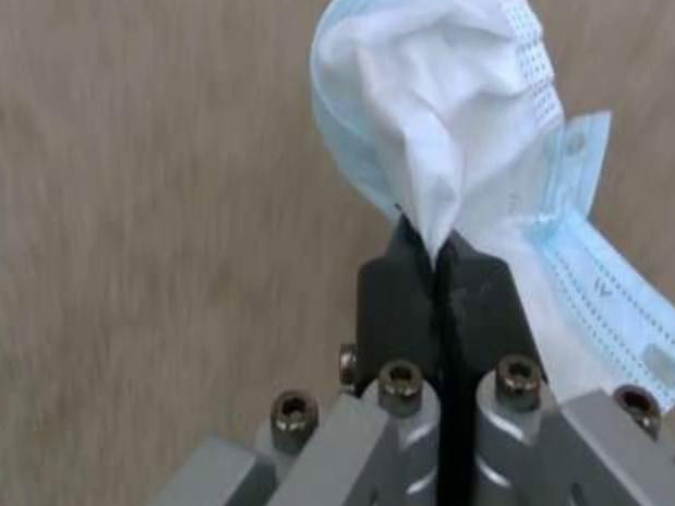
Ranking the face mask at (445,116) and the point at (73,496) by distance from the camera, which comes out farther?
The point at (73,496).

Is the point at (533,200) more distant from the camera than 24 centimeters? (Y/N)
N.

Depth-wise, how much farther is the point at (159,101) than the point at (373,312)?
~8.1 centimeters.

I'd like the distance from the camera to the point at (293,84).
~19.4 centimeters.

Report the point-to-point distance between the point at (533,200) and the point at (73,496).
~14.9 centimeters.

